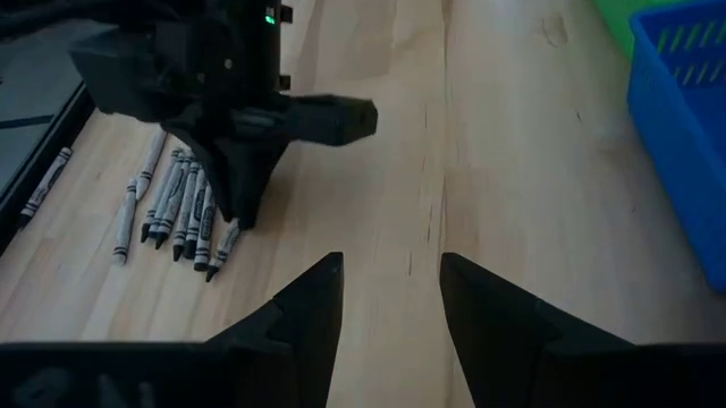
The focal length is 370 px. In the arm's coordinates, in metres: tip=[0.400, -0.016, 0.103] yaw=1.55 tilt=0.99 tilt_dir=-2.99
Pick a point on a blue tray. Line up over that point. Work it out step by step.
Blue tray: at (676, 92)
Where the gripper would land: (437, 355)
Gap right in the image ≈ 0.125 m
Gap up in the image ≈ 0.091 m
Image right, in the arm's axes = (cos(yaw), sin(yaw)) = (cos(1.55), sin(1.55)) = (0.021, 1.000)
Image up, in the arm's axes = (-sin(yaw), cos(yaw)) = (-1.000, 0.021)
Move = gap right · image right + gap up · image up = 0.125 · (0.021, 1.000) + 0.091 · (-1.000, 0.021) = (-0.088, 0.127) m
Target = tip + move = (0.400, -0.016) + (-0.088, 0.127) = (0.312, 0.111) m
Length of the move = √((-0.088)² + 0.127²) = 0.155 m
Lined up to begin with (within 0.02 m)? 0.155 ≥ 0.02, so no
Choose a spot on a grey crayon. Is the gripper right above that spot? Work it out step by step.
Grey crayon: at (127, 211)
Where the gripper would land: (437, 355)
Gap right in the image ≈ -0.238 m
Gap up in the image ≈ 0.124 m
Image right, in the arm's axes = (cos(yaw), sin(yaw)) = (cos(1.55), sin(1.55)) = (0.021, 1.000)
Image up, in the arm's axes = (-sin(yaw), cos(yaw)) = (-1.000, 0.021)
Move = gap right · image right + gap up · image up = -0.238 · (0.021, 1.000) + 0.124 · (-1.000, 0.021) = (-0.129, -0.235) m
Target = tip + move = (0.400, -0.016) + (-0.129, -0.235) = (0.271, -0.251) m
Length of the move = √((-0.129)² + (-0.235)²) = 0.268 m
Lined up (within 0.02 m)? 0.268 ≥ 0.02, so no
